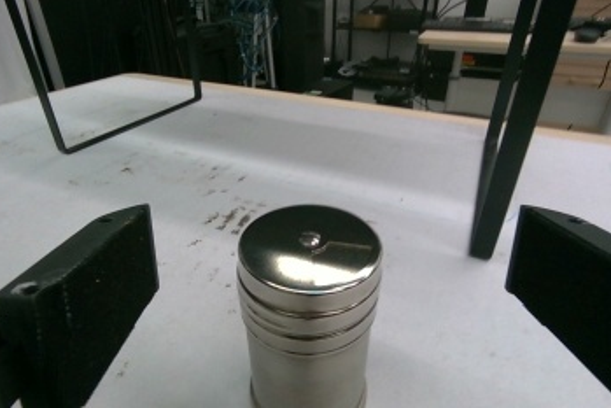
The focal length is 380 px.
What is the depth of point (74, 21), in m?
1.757
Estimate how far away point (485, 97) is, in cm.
158.0
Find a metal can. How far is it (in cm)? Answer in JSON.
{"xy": [310, 247], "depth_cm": 10.5}
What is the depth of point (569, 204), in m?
0.270
